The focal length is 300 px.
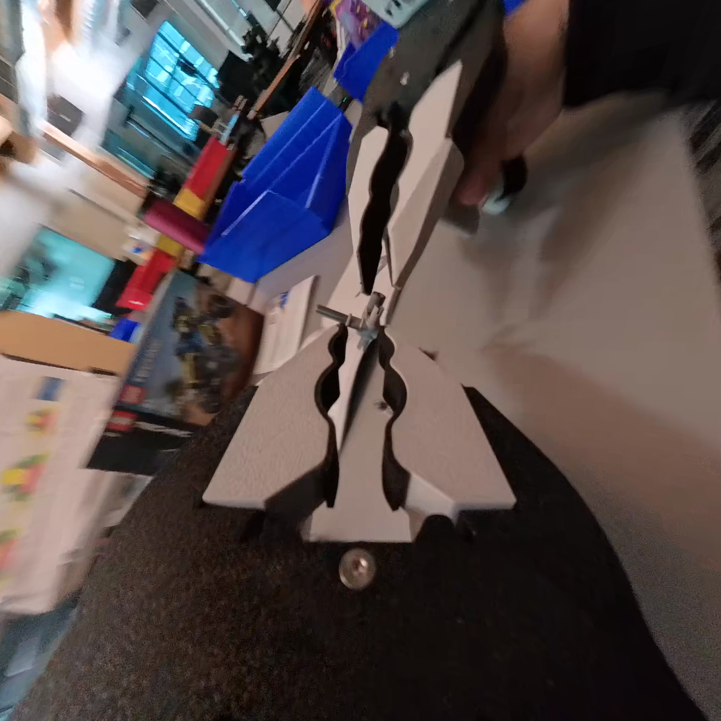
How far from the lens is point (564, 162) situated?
21.6 centimetres

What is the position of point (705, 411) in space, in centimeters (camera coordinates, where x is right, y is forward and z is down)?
(14.0, 12.3, 2.1)

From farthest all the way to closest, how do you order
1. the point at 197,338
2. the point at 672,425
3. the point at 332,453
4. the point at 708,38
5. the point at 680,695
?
the point at 197,338
the point at 708,38
the point at 672,425
the point at 332,453
the point at 680,695

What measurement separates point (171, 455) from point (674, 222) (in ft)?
1.593

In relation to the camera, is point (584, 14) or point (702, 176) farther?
point (702, 176)

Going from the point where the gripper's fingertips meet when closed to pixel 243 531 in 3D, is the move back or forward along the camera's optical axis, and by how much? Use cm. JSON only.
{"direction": "back", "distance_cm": 9.4}

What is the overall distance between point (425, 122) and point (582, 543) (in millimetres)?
170

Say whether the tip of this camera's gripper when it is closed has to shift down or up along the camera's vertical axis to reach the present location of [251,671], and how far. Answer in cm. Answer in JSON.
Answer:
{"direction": "down", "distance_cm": 5.5}

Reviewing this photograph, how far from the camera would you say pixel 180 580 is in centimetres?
4.9

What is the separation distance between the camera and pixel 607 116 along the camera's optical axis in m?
0.208

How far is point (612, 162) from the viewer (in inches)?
7.53

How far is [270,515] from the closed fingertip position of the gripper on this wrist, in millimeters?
103

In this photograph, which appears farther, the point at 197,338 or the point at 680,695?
the point at 197,338

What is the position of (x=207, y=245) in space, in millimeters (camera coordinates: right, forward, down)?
(-296, 586, -223)

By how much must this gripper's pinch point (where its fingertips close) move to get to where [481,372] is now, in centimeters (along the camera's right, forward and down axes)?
(7.9, 4.4, 2.2)

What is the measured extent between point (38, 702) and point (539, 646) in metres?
0.067

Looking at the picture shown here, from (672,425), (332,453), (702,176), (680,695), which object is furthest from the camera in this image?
(702,176)

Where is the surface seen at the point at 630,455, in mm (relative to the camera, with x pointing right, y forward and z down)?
(119, 133, 42)

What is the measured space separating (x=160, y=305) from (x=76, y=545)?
310 mm

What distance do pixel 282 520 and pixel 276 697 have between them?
25 millimetres

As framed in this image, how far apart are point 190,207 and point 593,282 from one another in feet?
6.993

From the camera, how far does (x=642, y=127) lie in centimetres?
18.7

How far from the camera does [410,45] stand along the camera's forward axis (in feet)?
0.542

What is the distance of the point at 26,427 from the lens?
389 millimetres

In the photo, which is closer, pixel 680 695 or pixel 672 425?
pixel 680 695

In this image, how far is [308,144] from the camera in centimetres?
52.7

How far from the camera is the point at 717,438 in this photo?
0.386 feet
